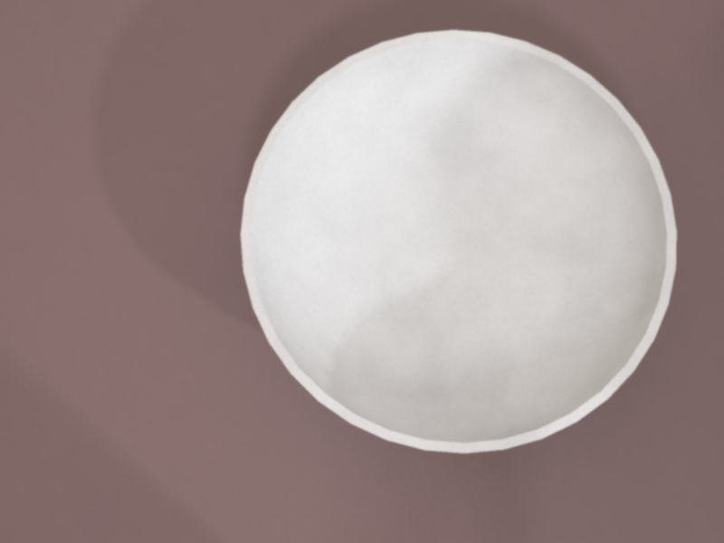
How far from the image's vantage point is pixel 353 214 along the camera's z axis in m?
0.39

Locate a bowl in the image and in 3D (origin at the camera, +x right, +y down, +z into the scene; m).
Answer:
(459,242), at (0.033, -0.010, 0.384)

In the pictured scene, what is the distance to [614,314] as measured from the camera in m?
0.36

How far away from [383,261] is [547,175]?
6.4 cm

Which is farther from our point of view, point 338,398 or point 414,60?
point 414,60

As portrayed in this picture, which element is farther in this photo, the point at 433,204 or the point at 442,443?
the point at 433,204

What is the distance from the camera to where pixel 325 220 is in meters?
0.38

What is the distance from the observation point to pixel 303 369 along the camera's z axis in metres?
0.35

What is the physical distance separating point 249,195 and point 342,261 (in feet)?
0.15

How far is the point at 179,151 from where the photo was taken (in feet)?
1.30

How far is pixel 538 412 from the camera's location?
0.35 m

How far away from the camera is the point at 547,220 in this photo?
1.266 ft

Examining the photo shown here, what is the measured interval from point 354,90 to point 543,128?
0.218 feet

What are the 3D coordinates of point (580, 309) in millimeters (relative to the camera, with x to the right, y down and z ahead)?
(73, 13, 374)

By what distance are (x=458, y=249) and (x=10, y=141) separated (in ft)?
0.54

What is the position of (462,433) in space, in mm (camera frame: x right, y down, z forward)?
(32, 51, 350)

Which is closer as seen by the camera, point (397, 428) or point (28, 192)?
point (397, 428)

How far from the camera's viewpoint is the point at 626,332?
357 mm
